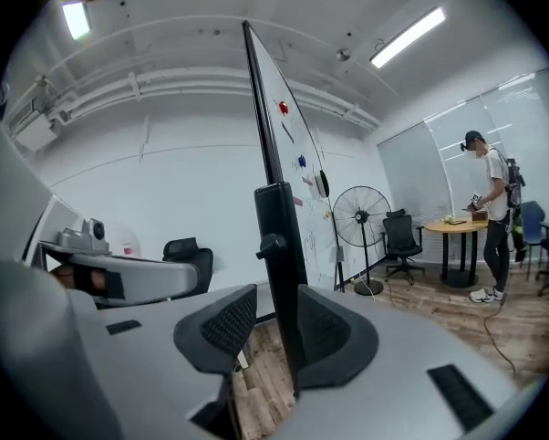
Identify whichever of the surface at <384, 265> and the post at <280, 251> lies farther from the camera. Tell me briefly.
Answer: Farther: the surface at <384, 265>
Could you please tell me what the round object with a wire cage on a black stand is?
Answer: It is a standing fan.
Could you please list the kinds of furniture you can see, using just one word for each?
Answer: Chair, table
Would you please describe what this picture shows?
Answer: A gripper's dark jaws are around the edge of a whiteboard in a white-walled room, with office chairs, a fan and a person standing by a round wooden table in the background.
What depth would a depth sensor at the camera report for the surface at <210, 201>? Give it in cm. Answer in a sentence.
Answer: It's about 140cm away.
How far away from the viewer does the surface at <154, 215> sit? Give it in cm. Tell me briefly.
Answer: 119cm, roughly.
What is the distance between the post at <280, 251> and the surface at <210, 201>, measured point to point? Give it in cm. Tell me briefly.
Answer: Close to 147cm.
